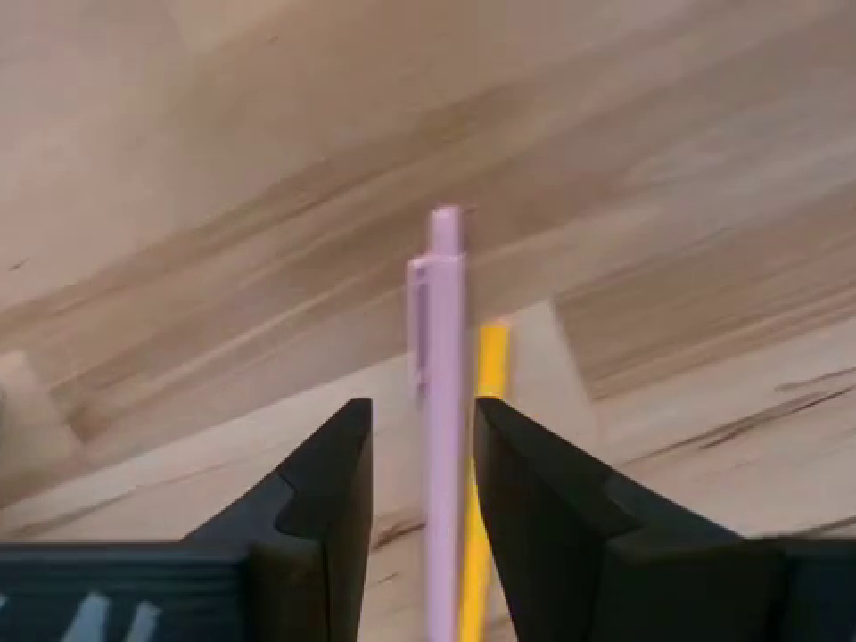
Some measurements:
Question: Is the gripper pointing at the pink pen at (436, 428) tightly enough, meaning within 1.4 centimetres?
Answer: No.

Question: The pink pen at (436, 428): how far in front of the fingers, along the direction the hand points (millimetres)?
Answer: It's 41 millimetres.

